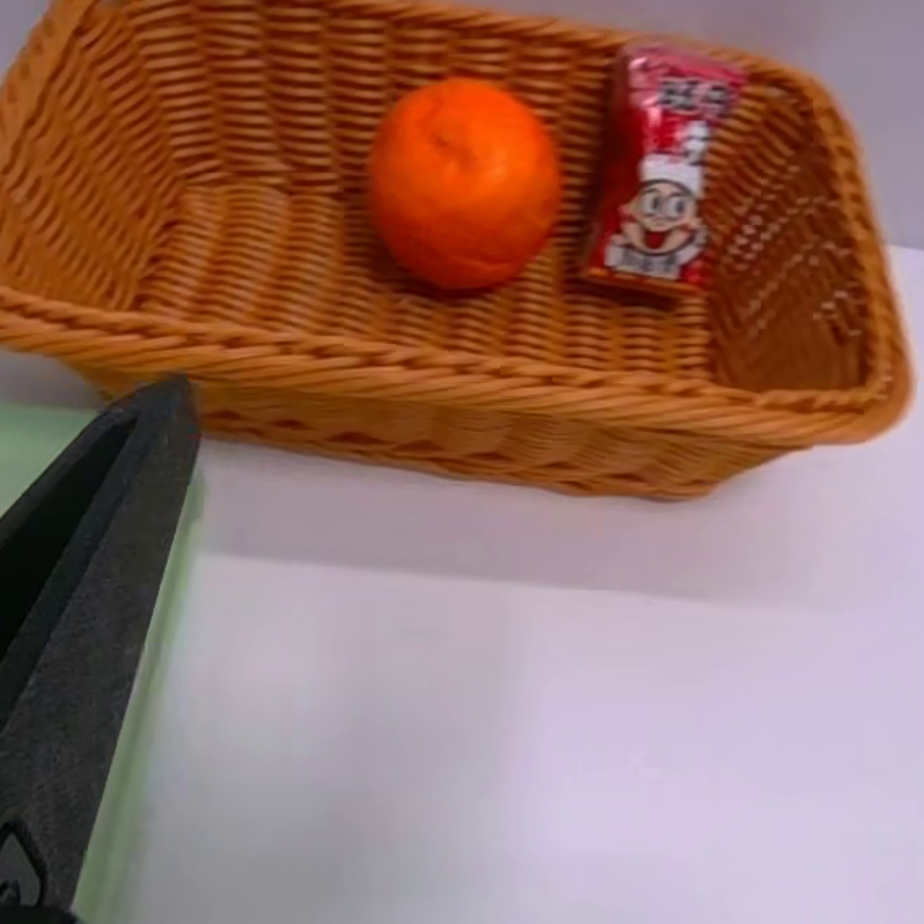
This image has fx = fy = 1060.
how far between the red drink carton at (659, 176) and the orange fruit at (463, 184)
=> Close to 7.2cm.
